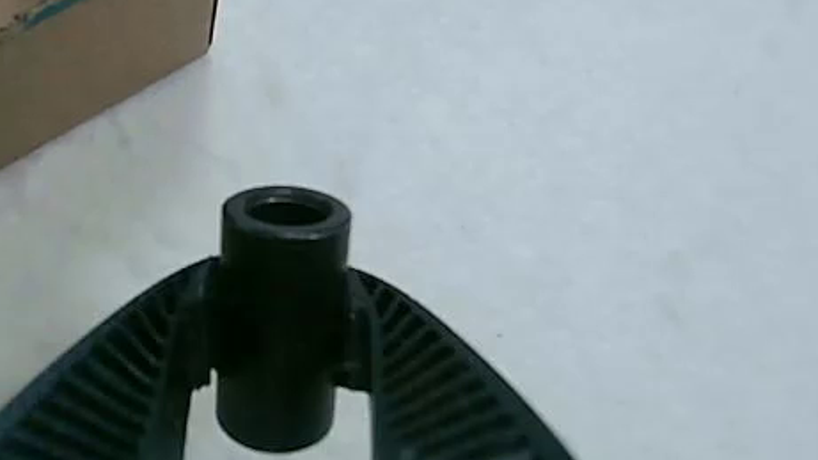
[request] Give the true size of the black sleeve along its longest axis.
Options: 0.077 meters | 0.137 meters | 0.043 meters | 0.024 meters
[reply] 0.043 meters
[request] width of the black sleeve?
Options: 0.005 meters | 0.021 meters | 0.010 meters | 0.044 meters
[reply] 0.021 meters
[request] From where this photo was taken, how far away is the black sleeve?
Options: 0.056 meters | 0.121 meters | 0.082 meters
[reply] 0.121 meters
